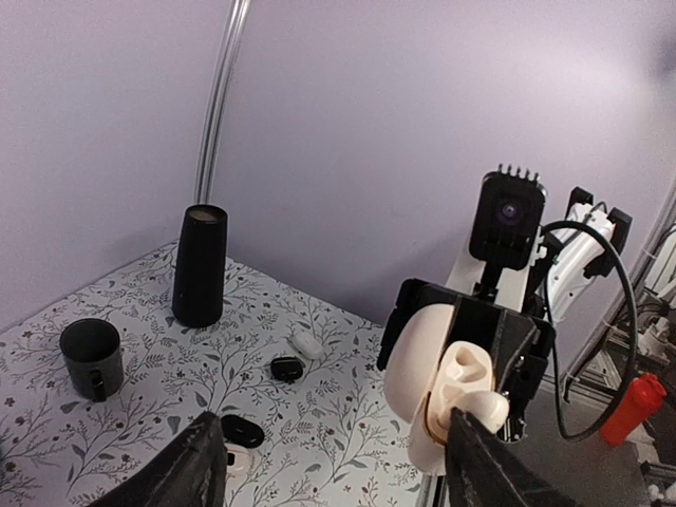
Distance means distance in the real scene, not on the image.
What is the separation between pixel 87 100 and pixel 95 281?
1.186 feet

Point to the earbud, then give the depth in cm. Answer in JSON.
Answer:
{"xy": [483, 408], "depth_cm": 9.4}

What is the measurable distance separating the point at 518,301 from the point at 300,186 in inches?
25.36

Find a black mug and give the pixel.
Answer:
(92, 356)

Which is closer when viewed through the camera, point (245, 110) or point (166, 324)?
point (166, 324)

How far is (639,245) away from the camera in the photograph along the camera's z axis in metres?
0.57

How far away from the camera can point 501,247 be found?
18.1 centimetres

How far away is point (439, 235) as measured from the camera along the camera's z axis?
723mm

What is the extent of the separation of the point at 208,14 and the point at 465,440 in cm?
83.1

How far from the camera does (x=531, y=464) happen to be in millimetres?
503

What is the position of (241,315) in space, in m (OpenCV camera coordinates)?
(-0.185, 0.132, 0.690)

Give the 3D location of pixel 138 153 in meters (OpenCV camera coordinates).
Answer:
(-0.393, -0.190, 0.633)

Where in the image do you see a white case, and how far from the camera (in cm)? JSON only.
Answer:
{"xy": [306, 342], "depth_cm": 64.6}

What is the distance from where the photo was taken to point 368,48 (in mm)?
646

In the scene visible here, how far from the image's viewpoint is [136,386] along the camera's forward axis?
0.46m

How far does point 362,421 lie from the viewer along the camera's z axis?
53.3 cm

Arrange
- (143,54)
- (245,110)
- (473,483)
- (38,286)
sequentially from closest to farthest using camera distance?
(473,483) < (38,286) < (143,54) < (245,110)

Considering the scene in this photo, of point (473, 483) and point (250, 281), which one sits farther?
point (250, 281)

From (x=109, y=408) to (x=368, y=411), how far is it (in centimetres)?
40.6

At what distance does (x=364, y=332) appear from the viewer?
750 millimetres
